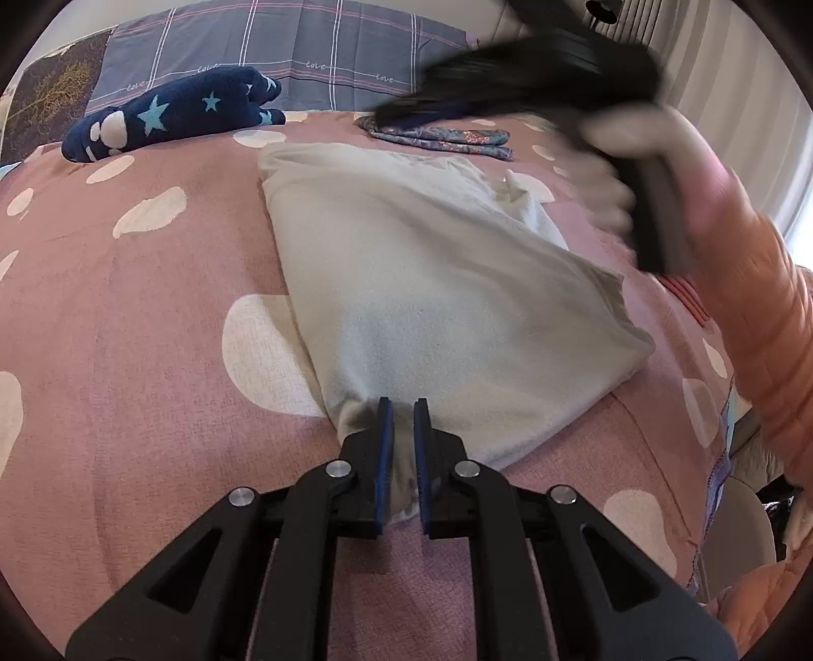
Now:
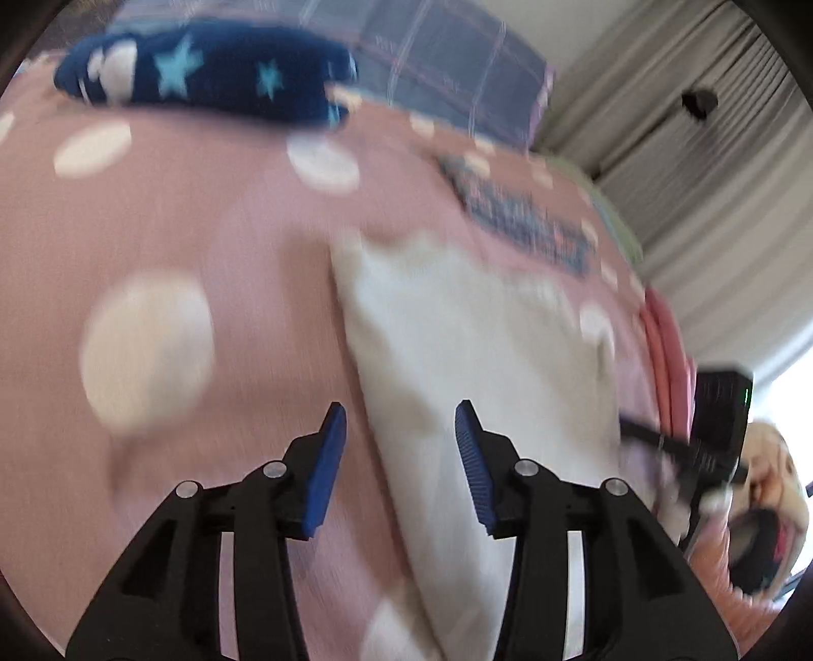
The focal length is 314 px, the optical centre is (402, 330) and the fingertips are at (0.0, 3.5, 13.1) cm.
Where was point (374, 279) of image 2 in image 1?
[283, 168]
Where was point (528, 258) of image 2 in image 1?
[434, 151]
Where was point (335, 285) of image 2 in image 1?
[261, 186]
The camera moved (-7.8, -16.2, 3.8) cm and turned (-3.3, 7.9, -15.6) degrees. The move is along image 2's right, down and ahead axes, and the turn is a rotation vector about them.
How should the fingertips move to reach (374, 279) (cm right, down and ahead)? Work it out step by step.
Same point in image 1: (283, 168)
Lens distortion: too large to triangulate
Estimated depth ~ 18.1 cm
Right of the camera = (x - centre x) * depth / focal length = (374 - 402) * 18.1 / 314 = -1.6 cm
Down from the camera = (y - centre y) * depth / focal length = (279 - 330) * 18.1 / 314 = -2.9 cm
Offset = (right, down, depth) - fingertips = (-1.6, -2.9, 18.1) - (0.0, 3.5, 13.1) = (-1.6, -6.4, 5.0) cm
Would the fingertips close on that exact spot? no
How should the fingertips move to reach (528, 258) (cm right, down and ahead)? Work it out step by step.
Same point in image 1: (434, 151)
Lens distortion: too large to triangulate
Estimated depth ~ 31.1 cm
Right of the camera ~ 13.4 cm
Down from the camera ~ -7.8 cm
Offset = (right, down, depth) - fingertips = (13.4, -7.8, 31.1) - (0.0, 3.5, 13.1) = (13.4, -11.3, 18.0) cm
Would the fingertips close on that exact spot? no
